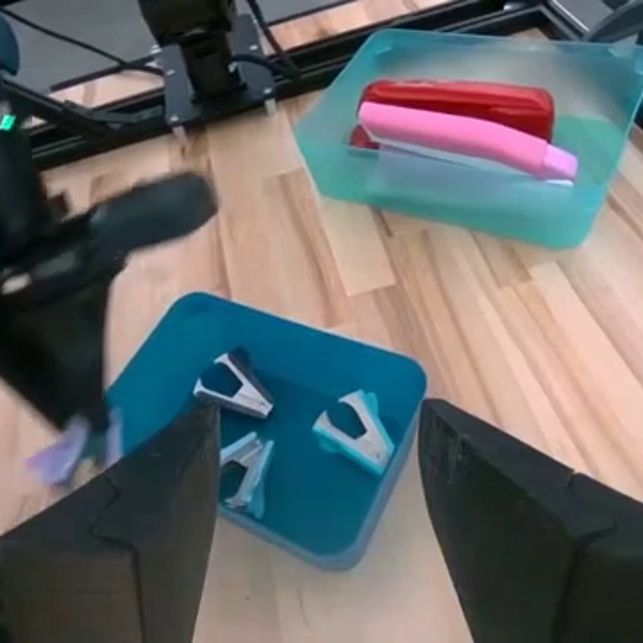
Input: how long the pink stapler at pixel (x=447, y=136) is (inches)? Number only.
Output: 6.8
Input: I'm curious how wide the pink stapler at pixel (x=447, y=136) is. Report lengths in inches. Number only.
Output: 1.4
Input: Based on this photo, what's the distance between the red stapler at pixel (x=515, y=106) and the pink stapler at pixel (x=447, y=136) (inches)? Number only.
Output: 3.3
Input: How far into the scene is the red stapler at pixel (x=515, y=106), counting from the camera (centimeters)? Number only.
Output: 48.5
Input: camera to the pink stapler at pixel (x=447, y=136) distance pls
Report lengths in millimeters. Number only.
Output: 451
